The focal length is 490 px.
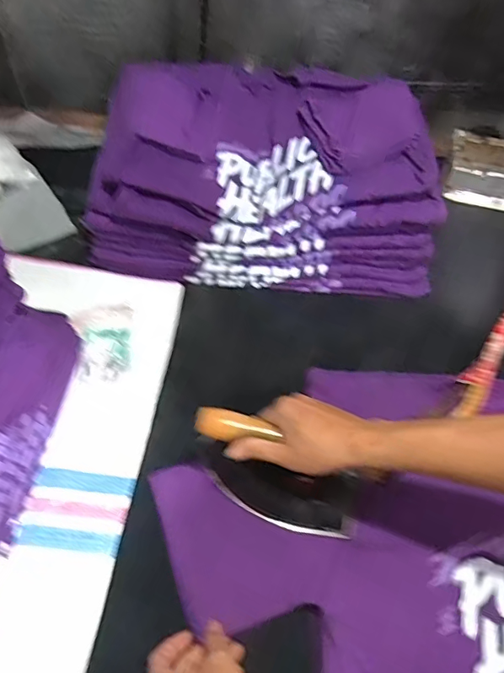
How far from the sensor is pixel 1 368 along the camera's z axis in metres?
0.55

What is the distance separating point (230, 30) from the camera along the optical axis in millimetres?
1234

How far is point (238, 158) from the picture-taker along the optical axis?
0.79 meters

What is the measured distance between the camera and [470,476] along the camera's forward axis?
1.394ft

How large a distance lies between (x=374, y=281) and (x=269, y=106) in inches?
13.83

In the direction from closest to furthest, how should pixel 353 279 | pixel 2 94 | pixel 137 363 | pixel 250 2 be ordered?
pixel 137 363 → pixel 353 279 → pixel 250 2 → pixel 2 94

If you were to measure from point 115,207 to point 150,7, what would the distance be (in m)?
0.74

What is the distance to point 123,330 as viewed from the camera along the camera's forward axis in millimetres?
730

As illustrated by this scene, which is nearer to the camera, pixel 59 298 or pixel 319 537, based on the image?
pixel 319 537

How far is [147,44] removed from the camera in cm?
122.0

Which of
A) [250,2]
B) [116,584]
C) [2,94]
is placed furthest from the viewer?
[2,94]

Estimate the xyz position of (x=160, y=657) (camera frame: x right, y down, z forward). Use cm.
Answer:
(-9.0, 31.4, 48.0)

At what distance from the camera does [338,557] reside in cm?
56.2

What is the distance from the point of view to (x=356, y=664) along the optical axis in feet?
1.65

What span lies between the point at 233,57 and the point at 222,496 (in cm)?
116.4

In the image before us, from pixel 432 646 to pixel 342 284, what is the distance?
499mm

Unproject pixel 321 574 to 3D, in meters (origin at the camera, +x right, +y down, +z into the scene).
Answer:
(0.078, 0.266, 0.547)

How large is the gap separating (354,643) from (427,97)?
1.28 metres

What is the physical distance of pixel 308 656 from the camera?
0.51 meters

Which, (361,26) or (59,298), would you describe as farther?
(361,26)

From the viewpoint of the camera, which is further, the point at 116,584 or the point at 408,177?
the point at 408,177

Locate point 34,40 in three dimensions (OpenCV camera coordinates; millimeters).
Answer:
(-539, -731, 1211)

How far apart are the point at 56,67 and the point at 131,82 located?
0.65 meters
